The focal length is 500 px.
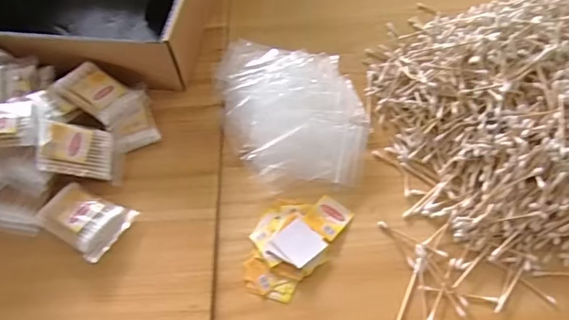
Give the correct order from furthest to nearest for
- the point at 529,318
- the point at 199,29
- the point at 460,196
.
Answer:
1. the point at 199,29
2. the point at 460,196
3. the point at 529,318

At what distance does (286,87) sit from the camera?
0.583 meters

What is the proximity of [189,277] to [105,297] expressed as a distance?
8.2 cm

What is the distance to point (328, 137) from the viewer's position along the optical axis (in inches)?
21.44

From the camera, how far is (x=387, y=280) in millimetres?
485

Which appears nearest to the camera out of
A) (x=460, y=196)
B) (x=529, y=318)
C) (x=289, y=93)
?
(x=529, y=318)

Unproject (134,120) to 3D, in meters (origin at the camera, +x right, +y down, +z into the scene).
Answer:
(-0.174, -0.045, 0.579)

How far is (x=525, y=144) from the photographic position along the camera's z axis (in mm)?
488

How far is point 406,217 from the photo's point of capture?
51.8cm

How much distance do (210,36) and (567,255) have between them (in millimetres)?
491

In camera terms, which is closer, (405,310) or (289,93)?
(405,310)

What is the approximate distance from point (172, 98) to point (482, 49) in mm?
363

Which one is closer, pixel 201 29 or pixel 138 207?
pixel 138 207

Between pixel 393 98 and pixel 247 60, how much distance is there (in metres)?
0.186

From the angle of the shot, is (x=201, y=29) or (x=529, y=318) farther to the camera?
(x=201, y=29)

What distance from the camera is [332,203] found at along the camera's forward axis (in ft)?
1.738

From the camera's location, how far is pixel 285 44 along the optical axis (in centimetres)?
68.2

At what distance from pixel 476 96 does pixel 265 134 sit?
0.766 ft

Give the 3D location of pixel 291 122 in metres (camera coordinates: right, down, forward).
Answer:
(0.008, -0.043, 0.568)

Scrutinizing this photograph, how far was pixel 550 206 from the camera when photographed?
1.553 ft

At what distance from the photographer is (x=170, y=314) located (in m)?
0.476

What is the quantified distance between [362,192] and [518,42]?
0.236m

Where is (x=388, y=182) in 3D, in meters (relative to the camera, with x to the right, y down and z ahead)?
(0.112, 0.024, 0.536)
